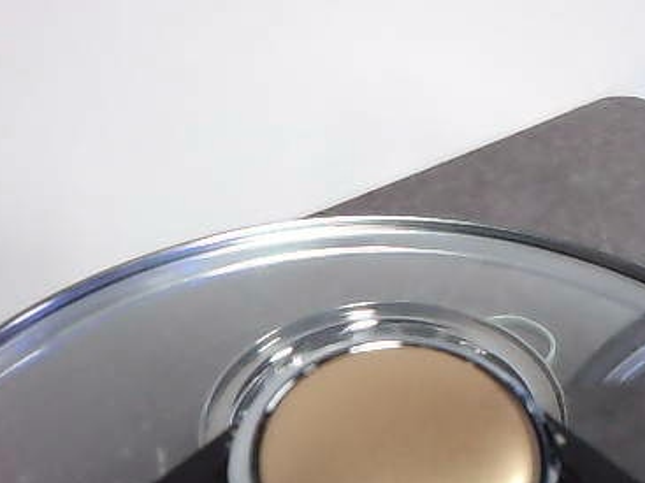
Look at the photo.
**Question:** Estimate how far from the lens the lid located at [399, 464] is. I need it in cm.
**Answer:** 9.2 cm

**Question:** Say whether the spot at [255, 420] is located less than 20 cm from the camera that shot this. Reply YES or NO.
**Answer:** YES

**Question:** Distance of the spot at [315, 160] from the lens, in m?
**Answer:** 0.974 m

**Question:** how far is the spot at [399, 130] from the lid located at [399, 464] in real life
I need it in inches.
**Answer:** 37.4 in

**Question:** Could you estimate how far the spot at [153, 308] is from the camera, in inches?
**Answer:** 7.2 in

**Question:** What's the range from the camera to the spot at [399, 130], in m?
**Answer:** 1.022 m

